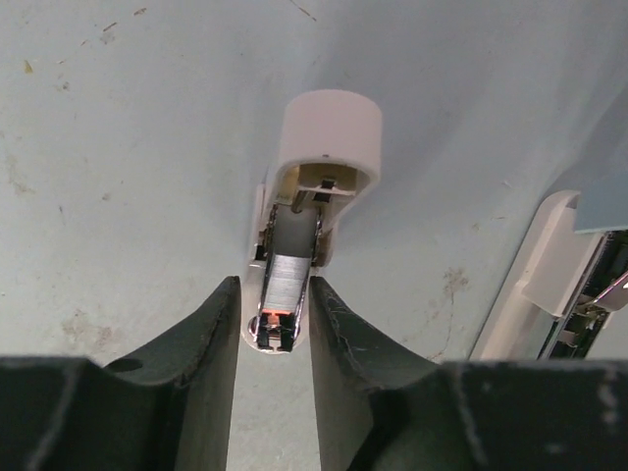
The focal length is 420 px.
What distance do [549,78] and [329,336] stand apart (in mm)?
130

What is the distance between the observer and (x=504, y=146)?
0.532ft

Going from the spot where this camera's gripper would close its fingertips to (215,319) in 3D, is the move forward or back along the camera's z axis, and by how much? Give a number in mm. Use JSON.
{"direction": "back", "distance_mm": 48}

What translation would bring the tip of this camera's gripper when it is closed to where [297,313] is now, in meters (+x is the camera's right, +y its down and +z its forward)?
(0.008, 0.010, 0.002)

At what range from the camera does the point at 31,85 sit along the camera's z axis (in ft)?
0.436

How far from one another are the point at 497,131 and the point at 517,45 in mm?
30

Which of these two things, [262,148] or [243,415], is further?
[243,415]

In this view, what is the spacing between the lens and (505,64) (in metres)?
0.154

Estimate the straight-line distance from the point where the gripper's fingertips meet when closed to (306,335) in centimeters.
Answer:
3.3

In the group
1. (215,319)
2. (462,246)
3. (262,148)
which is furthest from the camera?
(462,246)

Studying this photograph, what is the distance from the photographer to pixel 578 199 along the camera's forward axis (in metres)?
0.155

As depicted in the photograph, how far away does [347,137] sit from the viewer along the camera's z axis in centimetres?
8.5

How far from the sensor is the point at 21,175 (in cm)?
14.0

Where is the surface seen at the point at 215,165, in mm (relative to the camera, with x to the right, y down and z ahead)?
(-36, -25, 149)

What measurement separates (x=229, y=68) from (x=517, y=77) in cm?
10.2

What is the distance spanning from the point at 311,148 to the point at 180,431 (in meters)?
0.056

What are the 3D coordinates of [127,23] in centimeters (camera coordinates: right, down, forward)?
(-6.1, -6.9, 13.2)

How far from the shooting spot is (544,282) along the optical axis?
0.526ft

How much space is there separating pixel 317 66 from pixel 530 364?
0.425 ft

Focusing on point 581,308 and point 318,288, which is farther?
point 581,308

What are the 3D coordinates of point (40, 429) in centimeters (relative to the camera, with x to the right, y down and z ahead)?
(-2.0, 1.5, 3.0)

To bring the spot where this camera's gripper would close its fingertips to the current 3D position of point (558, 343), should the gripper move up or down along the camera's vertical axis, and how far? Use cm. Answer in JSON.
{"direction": "down", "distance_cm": 2.1}

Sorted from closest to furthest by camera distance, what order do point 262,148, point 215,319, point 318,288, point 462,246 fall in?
point 215,319 < point 318,288 < point 262,148 < point 462,246

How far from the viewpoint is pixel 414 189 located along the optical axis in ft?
0.530

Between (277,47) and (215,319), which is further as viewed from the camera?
(277,47)

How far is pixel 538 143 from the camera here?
164mm

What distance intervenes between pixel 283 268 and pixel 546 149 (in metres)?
0.109
